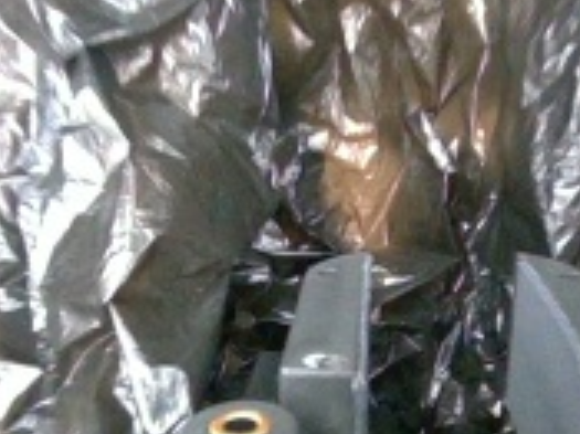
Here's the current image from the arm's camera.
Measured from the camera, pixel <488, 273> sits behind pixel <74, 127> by 1.4 inches.
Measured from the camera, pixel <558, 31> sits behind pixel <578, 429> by 2.1 inches.
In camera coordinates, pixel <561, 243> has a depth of 4.3 inches.
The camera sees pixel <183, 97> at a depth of 4.4 inches.
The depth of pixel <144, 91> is 4.2 inches.
